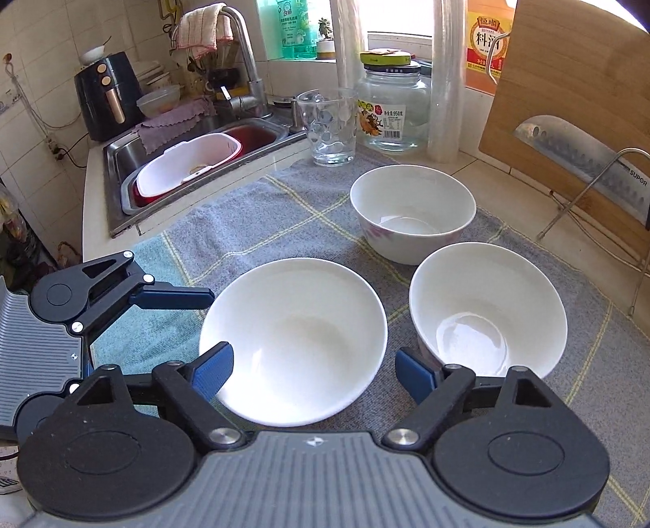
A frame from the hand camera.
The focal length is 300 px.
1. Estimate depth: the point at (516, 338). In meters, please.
Close to 0.178 meters.
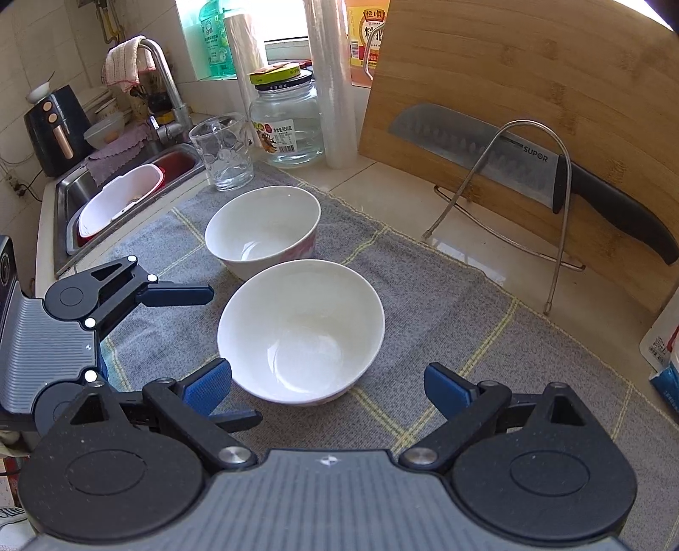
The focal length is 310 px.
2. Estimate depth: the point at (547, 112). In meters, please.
Close to 0.181 meters.
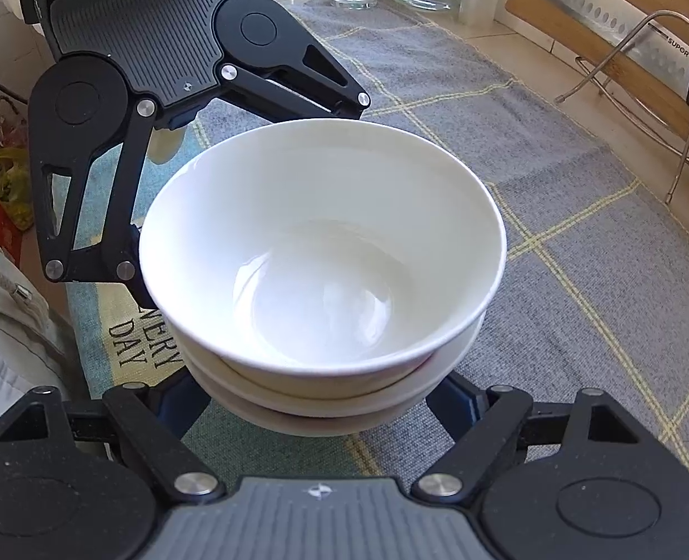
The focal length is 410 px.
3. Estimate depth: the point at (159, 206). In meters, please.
Close to 0.114 meters.
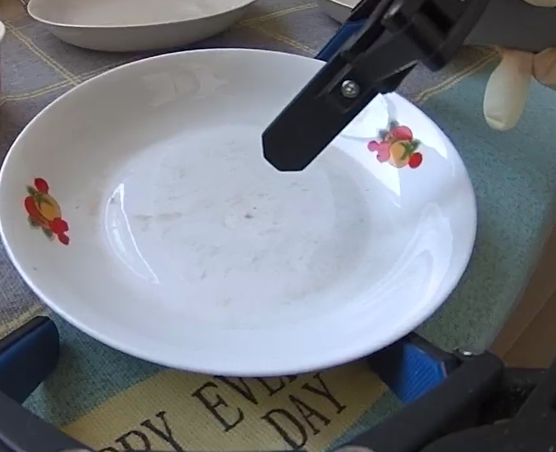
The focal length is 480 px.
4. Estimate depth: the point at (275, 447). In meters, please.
Close to 0.128 meters.
